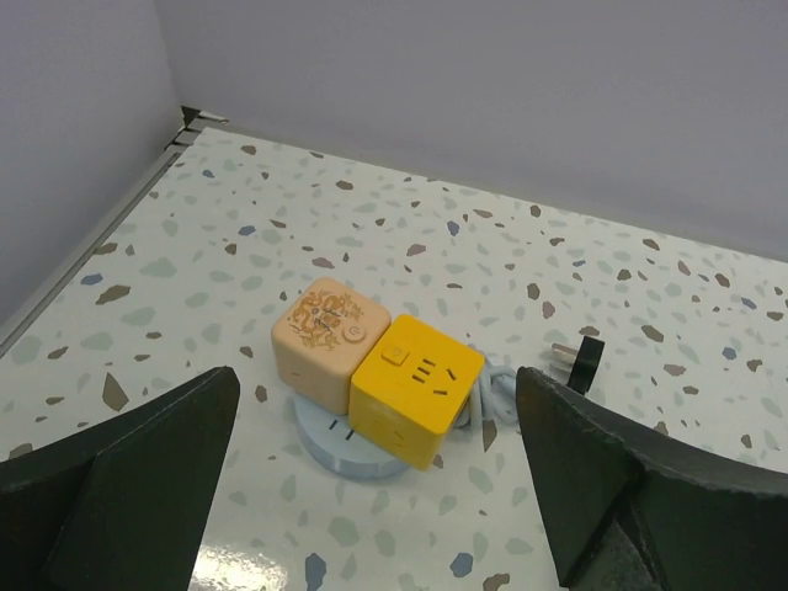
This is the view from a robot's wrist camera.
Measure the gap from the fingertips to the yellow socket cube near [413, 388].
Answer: 11.7 centimetres
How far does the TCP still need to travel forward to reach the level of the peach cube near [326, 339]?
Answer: 8.7 centimetres
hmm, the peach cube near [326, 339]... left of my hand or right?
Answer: left
